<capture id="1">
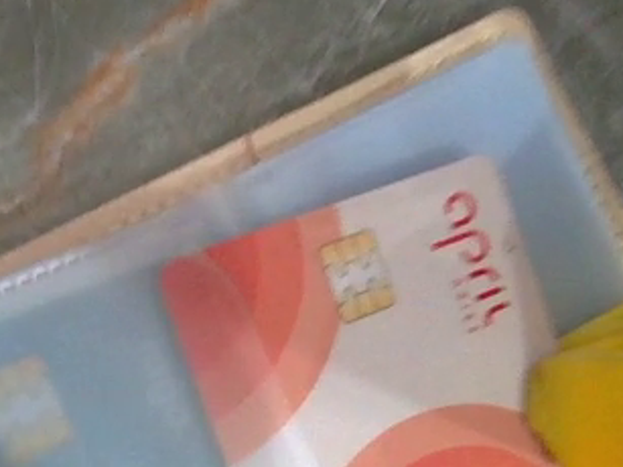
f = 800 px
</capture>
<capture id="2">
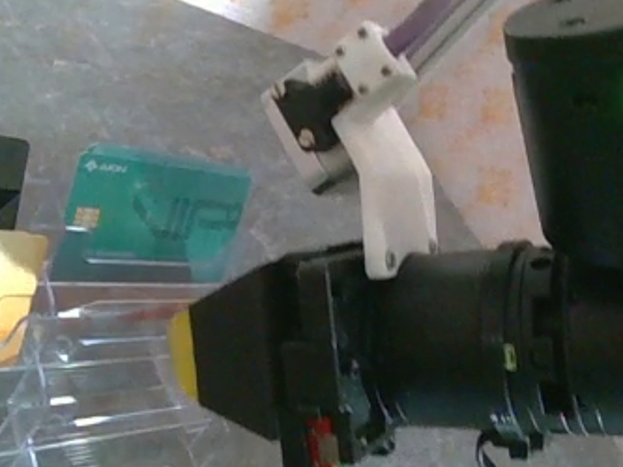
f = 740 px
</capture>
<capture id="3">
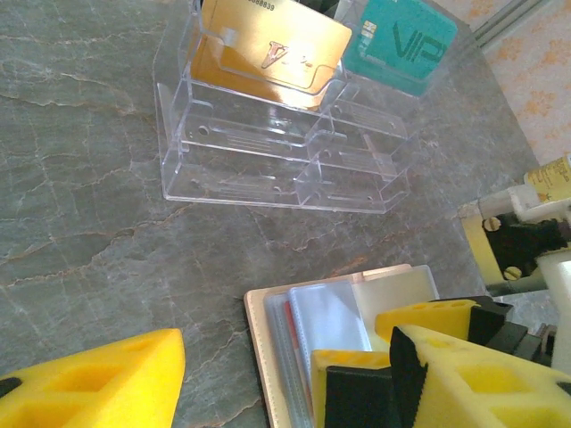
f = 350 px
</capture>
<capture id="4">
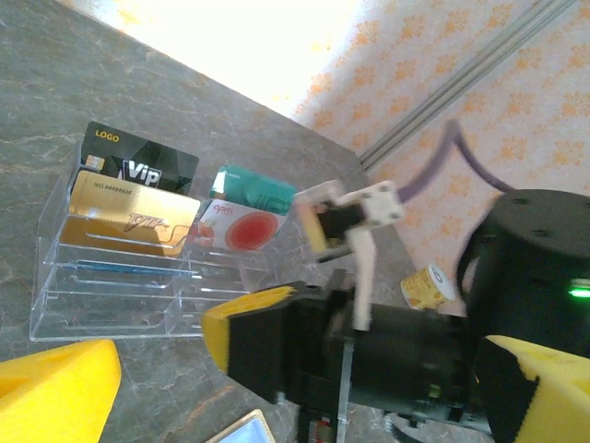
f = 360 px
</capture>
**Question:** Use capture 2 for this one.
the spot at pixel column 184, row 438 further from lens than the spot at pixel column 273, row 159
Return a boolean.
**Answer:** False

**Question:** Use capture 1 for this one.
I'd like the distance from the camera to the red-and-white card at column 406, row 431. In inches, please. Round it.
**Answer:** 4

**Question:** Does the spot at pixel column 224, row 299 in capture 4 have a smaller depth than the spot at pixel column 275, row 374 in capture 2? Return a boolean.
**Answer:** False

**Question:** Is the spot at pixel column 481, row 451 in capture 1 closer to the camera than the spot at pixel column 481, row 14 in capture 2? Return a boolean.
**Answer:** True

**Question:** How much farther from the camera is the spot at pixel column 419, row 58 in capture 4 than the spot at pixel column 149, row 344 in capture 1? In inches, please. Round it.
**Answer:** 26

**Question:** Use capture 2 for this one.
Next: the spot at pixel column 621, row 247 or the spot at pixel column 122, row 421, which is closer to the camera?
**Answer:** spot at pixel column 621, row 247

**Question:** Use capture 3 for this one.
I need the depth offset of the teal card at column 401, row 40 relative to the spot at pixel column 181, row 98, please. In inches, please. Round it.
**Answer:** 2

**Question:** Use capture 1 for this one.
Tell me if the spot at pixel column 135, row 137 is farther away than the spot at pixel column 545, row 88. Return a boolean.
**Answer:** False

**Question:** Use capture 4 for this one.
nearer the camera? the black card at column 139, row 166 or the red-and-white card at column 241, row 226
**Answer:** black card

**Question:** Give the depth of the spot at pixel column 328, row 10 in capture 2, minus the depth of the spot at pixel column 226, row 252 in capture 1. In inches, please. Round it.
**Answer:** 28

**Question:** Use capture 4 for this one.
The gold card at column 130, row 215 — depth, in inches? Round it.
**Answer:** 10

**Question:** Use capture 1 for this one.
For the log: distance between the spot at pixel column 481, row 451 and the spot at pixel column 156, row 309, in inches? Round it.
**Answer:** 2

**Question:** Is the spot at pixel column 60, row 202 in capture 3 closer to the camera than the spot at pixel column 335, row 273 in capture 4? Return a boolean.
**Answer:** True

